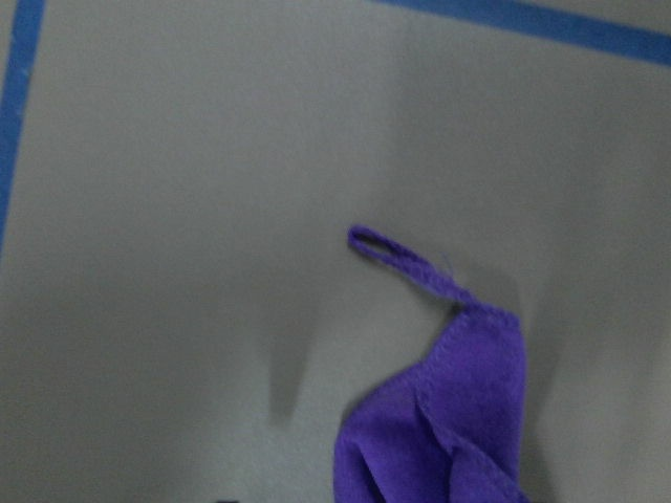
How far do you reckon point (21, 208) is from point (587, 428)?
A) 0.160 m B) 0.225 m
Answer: B
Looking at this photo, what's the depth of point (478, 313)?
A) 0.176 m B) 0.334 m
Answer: A
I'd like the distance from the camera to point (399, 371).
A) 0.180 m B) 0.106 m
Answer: A
